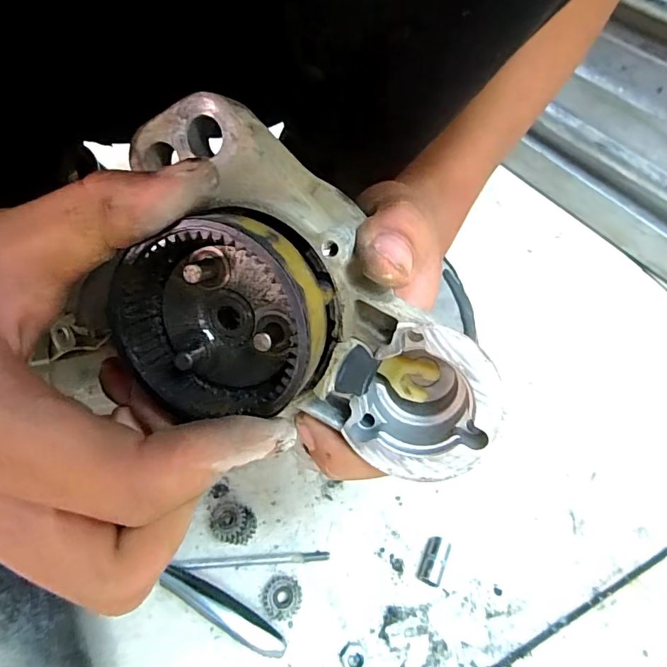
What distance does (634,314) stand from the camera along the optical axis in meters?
0.443

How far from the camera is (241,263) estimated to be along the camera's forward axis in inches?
5.13

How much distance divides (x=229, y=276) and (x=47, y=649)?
19.7 centimetres

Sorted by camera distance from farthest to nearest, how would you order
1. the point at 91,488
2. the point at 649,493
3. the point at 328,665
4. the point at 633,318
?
1. the point at 633,318
2. the point at 649,493
3. the point at 328,665
4. the point at 91,488

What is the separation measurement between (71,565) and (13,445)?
3.4cm

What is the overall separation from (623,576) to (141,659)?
0.278 metres

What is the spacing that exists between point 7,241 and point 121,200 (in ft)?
0.099

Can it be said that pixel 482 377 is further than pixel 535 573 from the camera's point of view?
No

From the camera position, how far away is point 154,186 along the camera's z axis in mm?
112

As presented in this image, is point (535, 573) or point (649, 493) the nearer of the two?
point (535, 573)

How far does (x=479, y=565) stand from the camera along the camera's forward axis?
0.280 meters

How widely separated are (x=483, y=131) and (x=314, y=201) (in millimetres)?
114

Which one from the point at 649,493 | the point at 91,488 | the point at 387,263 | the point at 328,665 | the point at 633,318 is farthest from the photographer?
the point at 633,318

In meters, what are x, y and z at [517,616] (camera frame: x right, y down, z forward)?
(0.104, 0.160, 0.264)

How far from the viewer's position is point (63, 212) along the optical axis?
0.113m

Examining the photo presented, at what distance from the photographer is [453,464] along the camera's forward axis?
0.142m

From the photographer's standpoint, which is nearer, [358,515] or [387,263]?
[387,263]

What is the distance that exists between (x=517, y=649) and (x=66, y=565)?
250 mm

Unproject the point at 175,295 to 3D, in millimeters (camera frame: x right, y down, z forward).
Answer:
(-47, -11, 139)

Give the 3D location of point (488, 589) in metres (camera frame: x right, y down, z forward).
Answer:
(0.091, 0.149, 0.272)

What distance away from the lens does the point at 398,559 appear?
278 millimetres

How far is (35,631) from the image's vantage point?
0.680ft

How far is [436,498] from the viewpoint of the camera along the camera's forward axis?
301mm
